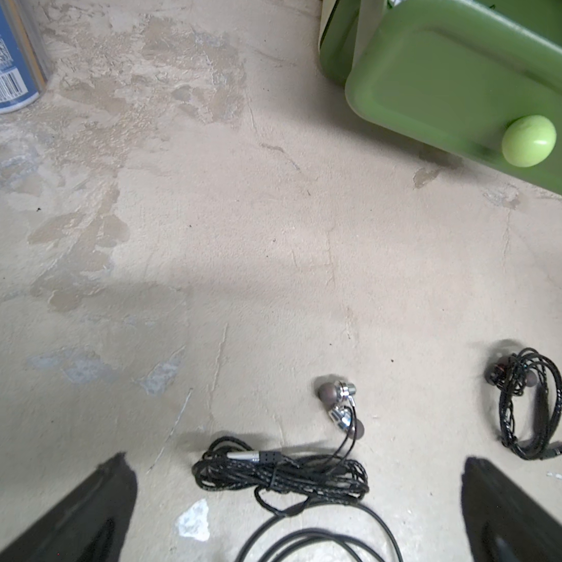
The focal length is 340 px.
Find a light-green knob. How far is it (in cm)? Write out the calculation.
Position in the image: (527, 140)
Opposite edges: (518, 119), (539, 162)
Apparent span = sqrt((539 - 518)^2 + (162 - 119)^2) = 48 px
Real span: about 2.3 cm
Depth = focal length * real span / apparent span = 340 * 2.3 / 48 = 16.3 cm
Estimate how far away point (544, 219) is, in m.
0.326
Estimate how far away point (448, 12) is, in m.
0.134
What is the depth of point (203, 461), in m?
0.167
